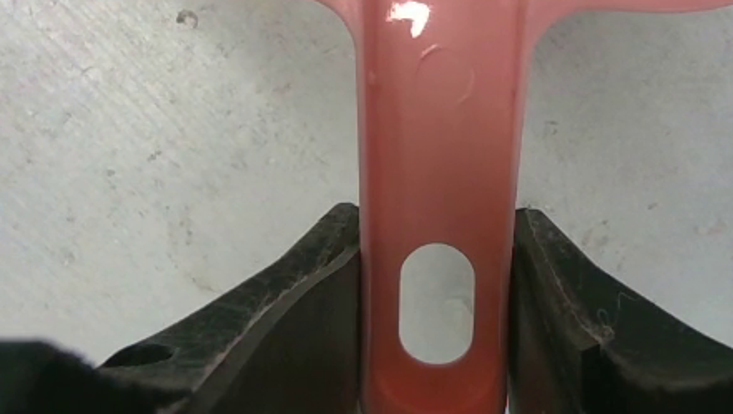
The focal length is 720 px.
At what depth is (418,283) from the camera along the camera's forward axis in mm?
130

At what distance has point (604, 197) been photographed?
0.248 metres

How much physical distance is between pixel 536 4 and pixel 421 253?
1.88 inches

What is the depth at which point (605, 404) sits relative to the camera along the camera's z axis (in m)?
0.063

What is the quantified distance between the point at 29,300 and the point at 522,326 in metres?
0.192

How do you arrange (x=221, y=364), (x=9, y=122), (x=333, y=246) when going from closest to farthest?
(x=221, y=364), (x=333, y=246), (x=9, y=122)

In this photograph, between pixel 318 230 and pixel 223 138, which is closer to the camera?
pixel 318 230

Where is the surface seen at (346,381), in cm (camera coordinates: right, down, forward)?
(-0.3, 2.9, 12.4)

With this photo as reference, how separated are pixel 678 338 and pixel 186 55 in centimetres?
18.9

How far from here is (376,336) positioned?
12.5cm

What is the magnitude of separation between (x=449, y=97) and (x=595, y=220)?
157mm

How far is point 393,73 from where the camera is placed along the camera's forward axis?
0.111 m

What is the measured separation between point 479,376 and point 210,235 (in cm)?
14.4

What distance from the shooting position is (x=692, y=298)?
25.9 centimetres

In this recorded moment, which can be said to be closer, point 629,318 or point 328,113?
point 629,318

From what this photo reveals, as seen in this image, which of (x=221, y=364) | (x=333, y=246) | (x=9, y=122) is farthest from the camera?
(x=9, y=122)

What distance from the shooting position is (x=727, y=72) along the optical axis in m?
0.236

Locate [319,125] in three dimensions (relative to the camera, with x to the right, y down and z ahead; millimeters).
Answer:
(-15, -27, 239)

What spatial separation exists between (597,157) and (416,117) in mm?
151

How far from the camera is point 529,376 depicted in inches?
4.53

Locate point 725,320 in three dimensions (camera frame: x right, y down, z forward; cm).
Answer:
(13.5, 4.3, 26.2)

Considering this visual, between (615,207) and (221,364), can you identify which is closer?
(221,364)

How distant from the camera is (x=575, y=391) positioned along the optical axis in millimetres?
75
